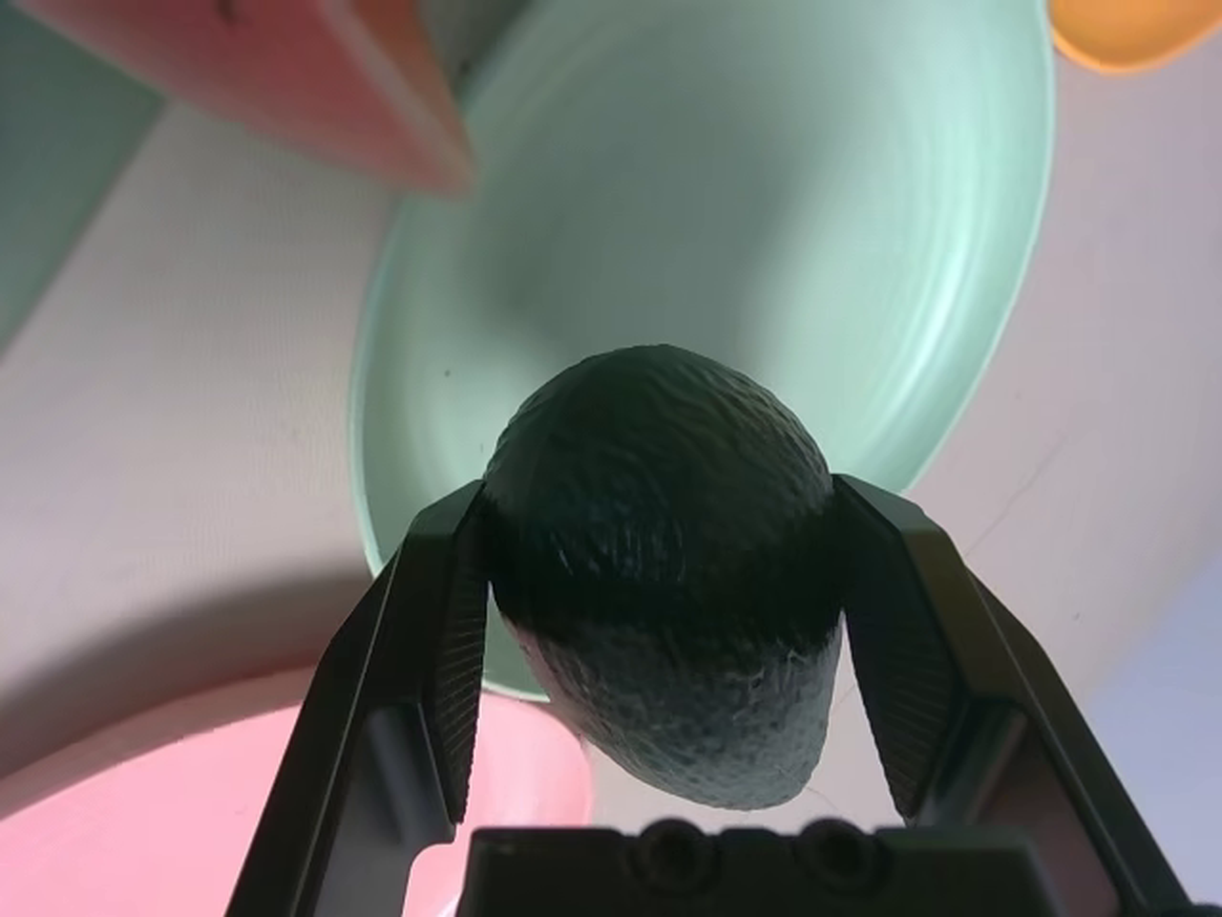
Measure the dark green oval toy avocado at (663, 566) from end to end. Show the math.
Real span ≈ 6.9 cm
Opposite edges: (649, 348), (678, 794)
Span in the image = √((678 − 649)² + (794 − 348)²) = 447 px
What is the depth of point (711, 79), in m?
0.150
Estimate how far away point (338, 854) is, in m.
0.067
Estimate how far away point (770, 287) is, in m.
0.190
